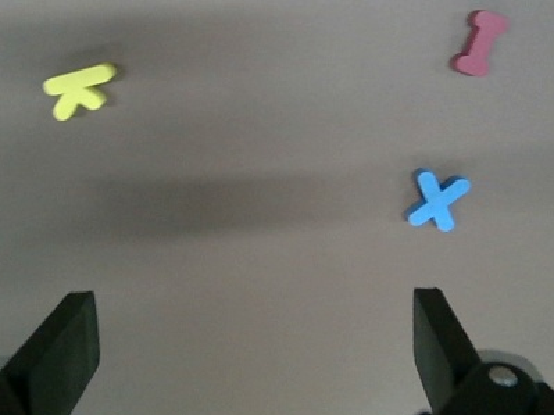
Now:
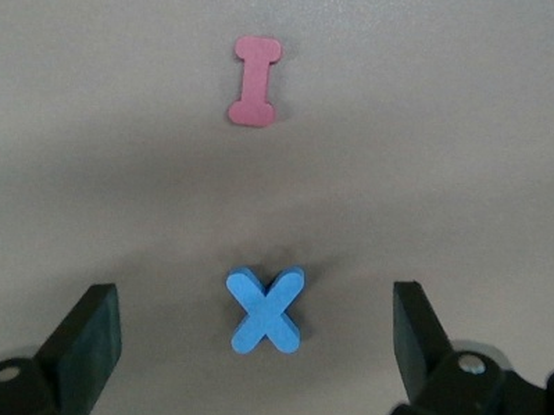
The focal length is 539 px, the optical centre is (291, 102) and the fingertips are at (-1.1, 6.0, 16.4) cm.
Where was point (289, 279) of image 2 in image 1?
[459, 184]
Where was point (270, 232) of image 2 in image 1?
[453, 149]
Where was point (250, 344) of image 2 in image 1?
[421, 221]
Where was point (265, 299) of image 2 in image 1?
[440, 193]
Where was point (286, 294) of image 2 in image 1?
[455, 194]
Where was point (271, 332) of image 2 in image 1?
[437, 216]
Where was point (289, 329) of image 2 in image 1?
[449, 217]
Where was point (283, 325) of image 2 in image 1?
[447, 213]
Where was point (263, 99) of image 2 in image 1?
[482, 58]
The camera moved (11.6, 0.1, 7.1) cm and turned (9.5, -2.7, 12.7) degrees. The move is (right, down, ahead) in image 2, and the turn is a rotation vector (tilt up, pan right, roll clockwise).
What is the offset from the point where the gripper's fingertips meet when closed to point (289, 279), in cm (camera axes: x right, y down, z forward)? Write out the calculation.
Same point in image 1: (459, 184)
Lens distortion: small
Without the rotation = (459, 184) rotated by (-9.5, 2.7, -12.7) degrees = (518, 235)
Shift in x = 518 - 289 = 229 px
Pixels from centre = 518 - 291 = 227 px
Depth = (focal length * move right - pixels from centre * move ahead) / shift = (539 * 11.6 - 227 * 7.1) / 229 = (6252.4 - 1611.7) / 229 = 4640.7 / 229 = 20.3 cm
Right of the camera = (x - centre x) * depth / focal length = (289 - 291) * 20.3 / 539 = -0.1 cm
Down from the camera = (y - centre y) * depth / focal length = (279 - 102) * 20.3 / 539 = 6.7 cm
From the fingertips = (right, down, depth) - fingertips = (-0.1, 6.7, 20.3) - (-1.1, 6.0, 16.4) = (1.0, 0.7, 3.9) cm
If I closed now, would that point be between the fingertips? no
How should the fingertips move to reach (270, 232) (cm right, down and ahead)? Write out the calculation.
Same point in image 1: (453, 149)
Lens distortion: small
Without the rotation = (453, 149) rotated by (-9.5, 2.7, -12.7) degrees = (502, 200)
Shift in x = 502 - 270 = 232 px
Pixels from centre = 502 - 291 = 211 px
Depth = (focal length * move right - pixels from centre * move ahead) / shift = (539 * 11.6 - 211 * 7.1) / 232 = (6252.4 - 1498.1) / 232 = 4754.3 / 232 = 20.5 cm
Right of the camera = (x - centre x) * depth / focal length = (270 - 291) * 20.5 / 539 = -0.8 cm
Down from the camera = (y - centre y) * depth / focal length = (232 - 102) * 20.5 / 539 = 4.9 cm
From the fingertips = (right, down, depth) - fingertips = (-0.8, 4.9, 20.5) - (-1.1, 6.0, 16.4) = (0.3, -1.1, 4.1) cm
If I closed now, would that point be between the fingertips? no
